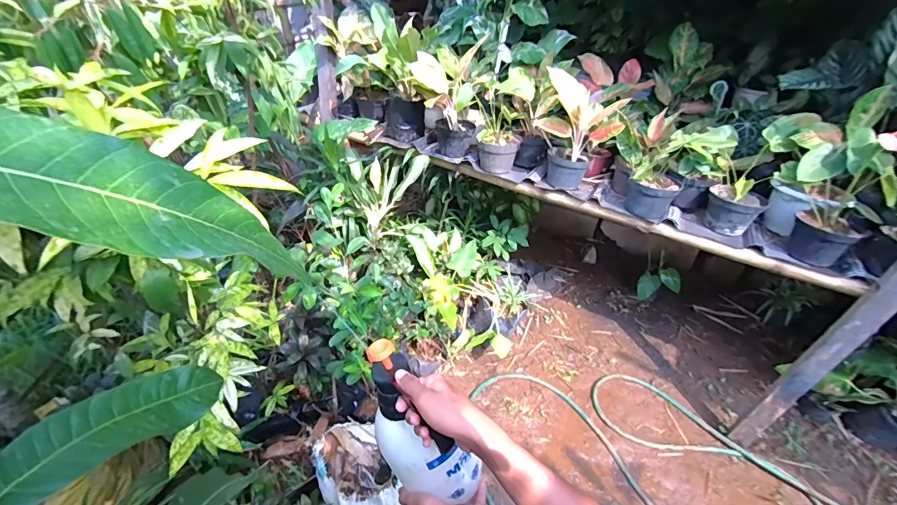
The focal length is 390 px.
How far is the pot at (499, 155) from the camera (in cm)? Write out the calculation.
Edge pixels: (477, 144), (520, 144)
Real size ≈ 17.8 cm
Size in pixels = 520 - 477 = 43 px
Distance = focal length * real size / size in pixels = 390 * 17.8 / 43 = 161.4 cm
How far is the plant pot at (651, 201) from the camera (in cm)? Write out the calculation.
Edge pixels: (628, 180), (679, 191)
Real size ≈ 18.7 cm
Size in pixels = sqrt((679 - 628)^2 + (191 - 180)^2) = 52 px
Distance = focal length * real size / size in pixels = 390 * 18.7 / 52 = 140.2 cm
